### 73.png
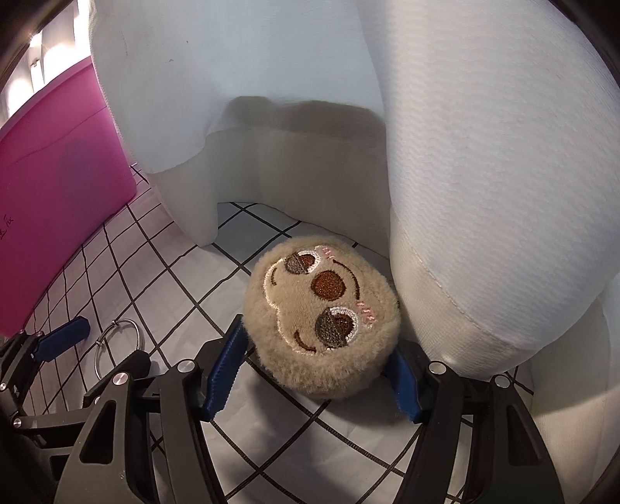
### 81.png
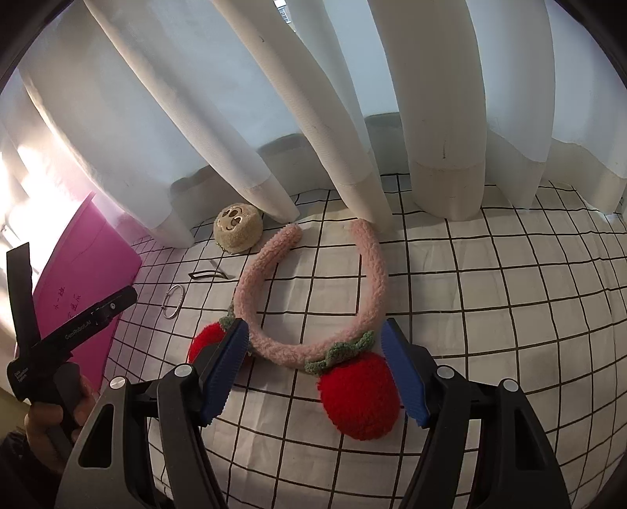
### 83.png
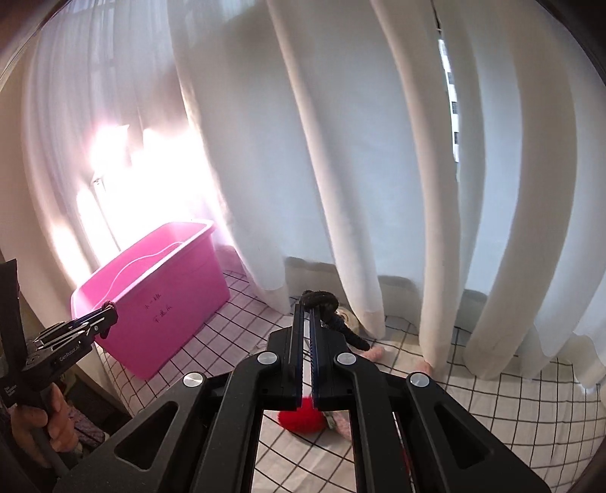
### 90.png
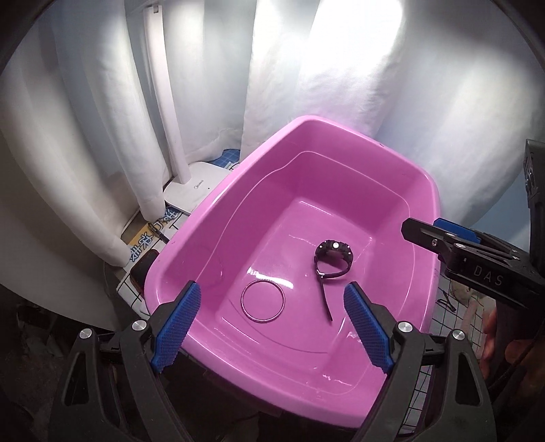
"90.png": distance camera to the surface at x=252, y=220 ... 312 millimeters
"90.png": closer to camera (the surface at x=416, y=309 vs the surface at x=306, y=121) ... the surface at x=416, y=309
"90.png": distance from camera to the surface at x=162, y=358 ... 61 millimeters
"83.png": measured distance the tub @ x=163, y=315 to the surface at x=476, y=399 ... 540 millimeters
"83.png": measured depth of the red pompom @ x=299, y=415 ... 245 millimeters
